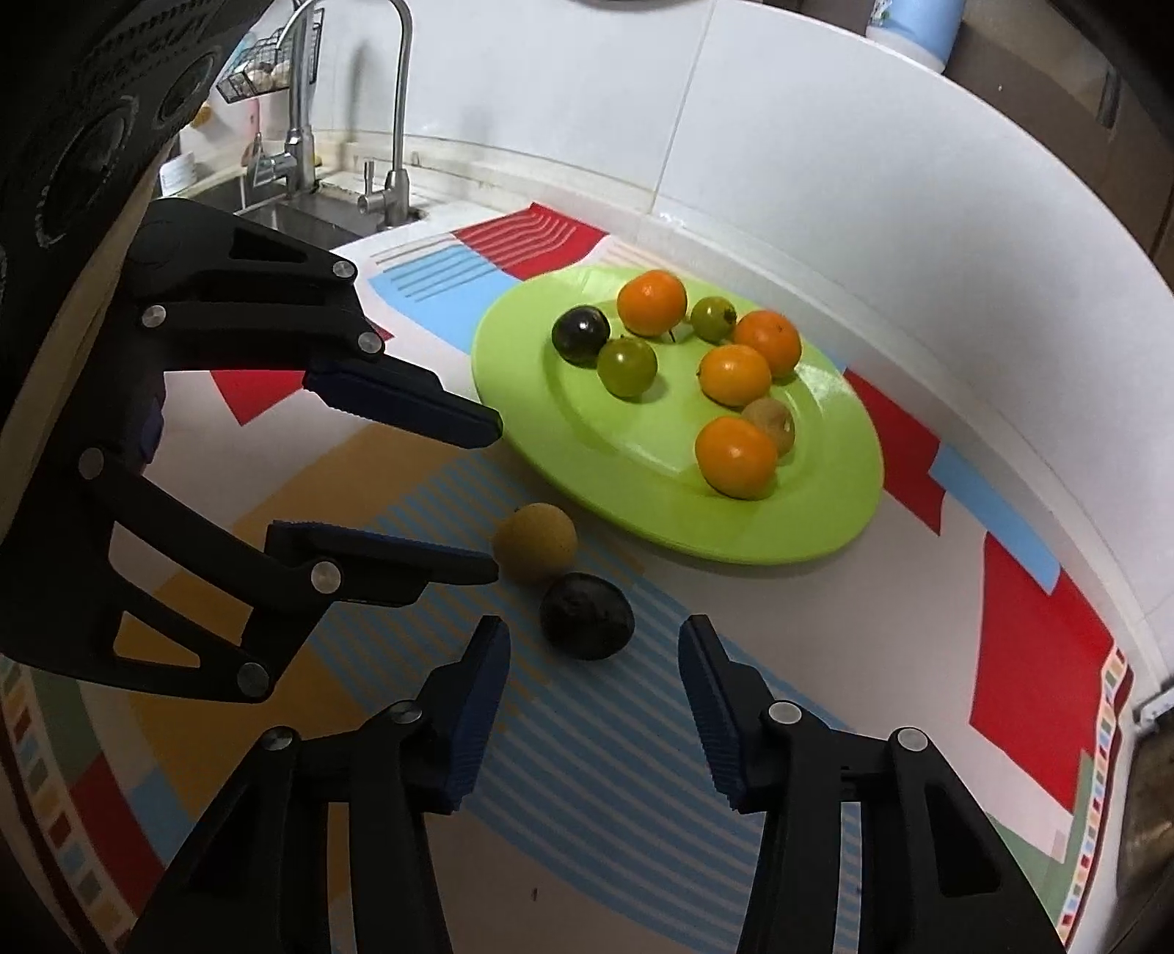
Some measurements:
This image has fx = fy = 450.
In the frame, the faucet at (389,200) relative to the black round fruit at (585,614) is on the left.
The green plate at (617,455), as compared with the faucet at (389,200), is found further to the right in the image.
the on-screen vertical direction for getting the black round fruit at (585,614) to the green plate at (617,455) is up
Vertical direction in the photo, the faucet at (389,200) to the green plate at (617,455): down.
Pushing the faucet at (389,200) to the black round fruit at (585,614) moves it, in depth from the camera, closer
